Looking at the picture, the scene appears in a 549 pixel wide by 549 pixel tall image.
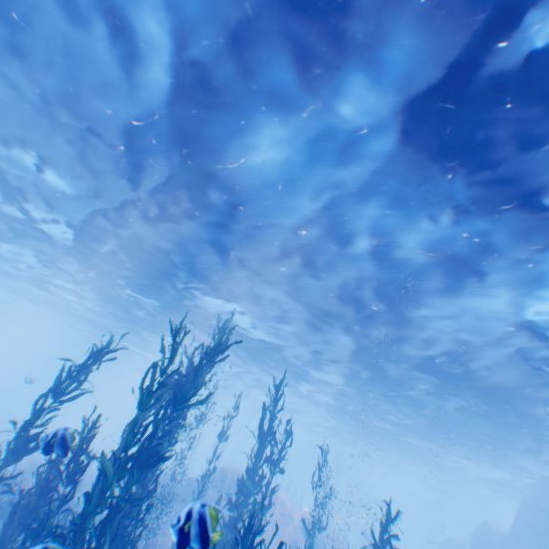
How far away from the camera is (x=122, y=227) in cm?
1521

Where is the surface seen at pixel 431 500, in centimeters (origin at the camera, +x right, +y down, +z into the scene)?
(3672, 5285, 7139)

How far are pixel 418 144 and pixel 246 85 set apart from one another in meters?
4.13

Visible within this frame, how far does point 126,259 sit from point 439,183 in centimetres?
1605

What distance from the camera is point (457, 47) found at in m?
5.58

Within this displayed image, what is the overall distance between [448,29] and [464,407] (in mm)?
19925

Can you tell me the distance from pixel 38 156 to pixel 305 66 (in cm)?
1151

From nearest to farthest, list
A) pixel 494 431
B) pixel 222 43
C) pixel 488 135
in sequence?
pixel 488 135
pixel 222 43
pixel 494 431

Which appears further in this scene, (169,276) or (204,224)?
(169,276)

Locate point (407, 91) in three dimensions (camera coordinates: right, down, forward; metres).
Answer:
(2.66, -3.63, 6.40)

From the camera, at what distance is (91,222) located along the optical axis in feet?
52.1

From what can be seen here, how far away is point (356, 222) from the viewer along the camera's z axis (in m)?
9.71

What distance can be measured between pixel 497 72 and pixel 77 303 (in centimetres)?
3379

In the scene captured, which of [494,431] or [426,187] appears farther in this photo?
[494,431]

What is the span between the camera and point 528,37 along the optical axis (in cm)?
514

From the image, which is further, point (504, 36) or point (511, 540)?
point (511, 540)

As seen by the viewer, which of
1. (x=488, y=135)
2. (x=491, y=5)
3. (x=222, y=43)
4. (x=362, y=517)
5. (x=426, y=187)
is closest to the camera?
(x=491, y=5)

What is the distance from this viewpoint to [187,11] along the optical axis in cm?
675

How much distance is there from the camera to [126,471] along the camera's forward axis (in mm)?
5994

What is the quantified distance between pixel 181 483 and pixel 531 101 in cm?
2755

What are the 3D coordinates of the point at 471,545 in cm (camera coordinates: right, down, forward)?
(1735, 2386, 2660)

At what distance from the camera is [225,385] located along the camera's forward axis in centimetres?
3926

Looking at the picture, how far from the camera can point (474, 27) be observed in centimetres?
530
